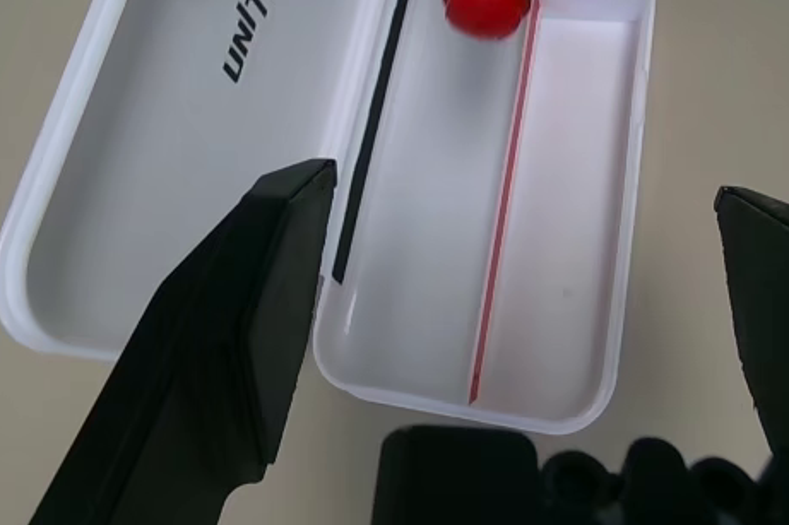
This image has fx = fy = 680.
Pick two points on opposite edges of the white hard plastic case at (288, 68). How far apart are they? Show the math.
Physical span ≈ 14.9 cm
Edge pixels: (81, 35), (642, 126)
Span in the image = sqrt((642 - 81)^2 + (126 - 35)^2) = 568 px
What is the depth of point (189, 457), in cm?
7.6
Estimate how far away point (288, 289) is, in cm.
9.6
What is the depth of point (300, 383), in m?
0.20
